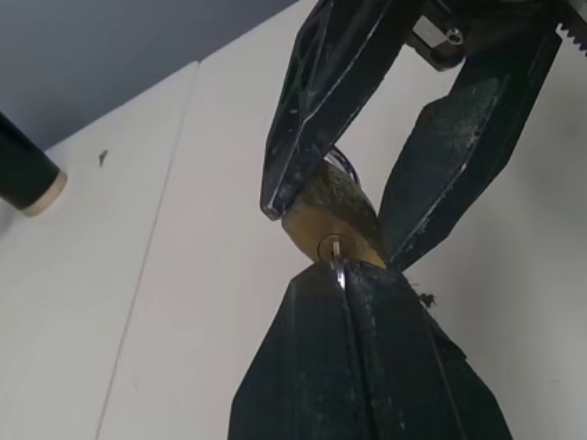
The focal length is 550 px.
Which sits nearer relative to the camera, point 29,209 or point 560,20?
point 560,20

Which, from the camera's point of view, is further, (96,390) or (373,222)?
(96,390)

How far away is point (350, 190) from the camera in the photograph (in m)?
0.11

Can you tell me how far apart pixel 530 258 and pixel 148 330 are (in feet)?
0.76

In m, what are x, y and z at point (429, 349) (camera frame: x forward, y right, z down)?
(0.067, 0.017, 0.016)

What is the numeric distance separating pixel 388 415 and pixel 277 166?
0.198 ft

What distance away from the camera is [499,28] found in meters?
0.13

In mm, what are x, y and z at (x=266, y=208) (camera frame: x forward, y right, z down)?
(110, -5, -2)

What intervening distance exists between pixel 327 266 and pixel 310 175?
0.084 feet

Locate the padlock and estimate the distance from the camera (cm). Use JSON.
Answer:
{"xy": [328, 220], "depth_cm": 10.5}

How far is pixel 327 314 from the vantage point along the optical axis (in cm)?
7.5

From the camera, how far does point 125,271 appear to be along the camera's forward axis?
0.41 metres

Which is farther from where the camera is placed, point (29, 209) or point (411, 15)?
point (29, 209)

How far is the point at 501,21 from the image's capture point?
0.13 m

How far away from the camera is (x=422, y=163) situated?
0.12 meters

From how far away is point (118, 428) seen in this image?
30.7 centimetres

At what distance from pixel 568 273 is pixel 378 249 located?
0.464ft

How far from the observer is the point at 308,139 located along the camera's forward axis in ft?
0.34
